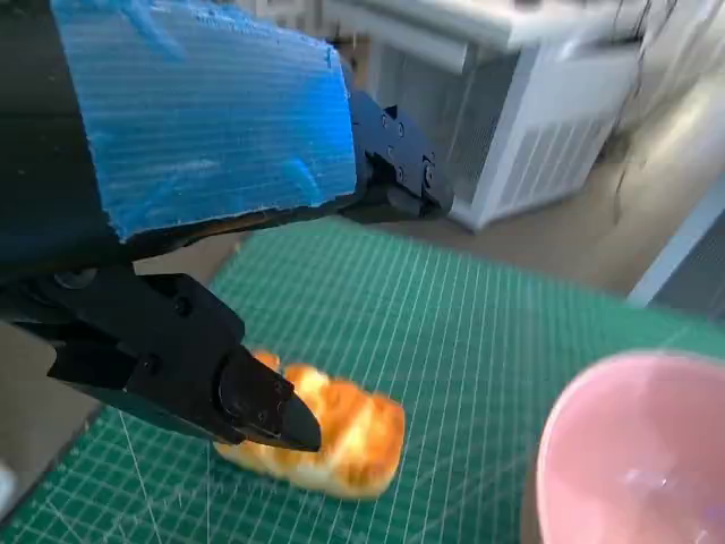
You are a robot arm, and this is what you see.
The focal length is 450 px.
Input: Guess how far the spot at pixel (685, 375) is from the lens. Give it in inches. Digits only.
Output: 9.3
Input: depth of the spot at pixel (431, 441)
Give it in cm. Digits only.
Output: 27.9
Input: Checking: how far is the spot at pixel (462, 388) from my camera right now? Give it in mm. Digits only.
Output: 311
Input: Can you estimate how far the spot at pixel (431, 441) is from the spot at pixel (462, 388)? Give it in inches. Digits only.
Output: 1.9
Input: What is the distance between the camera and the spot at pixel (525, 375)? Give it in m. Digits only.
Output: 0.326
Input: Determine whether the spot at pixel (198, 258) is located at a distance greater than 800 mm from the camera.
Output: No.
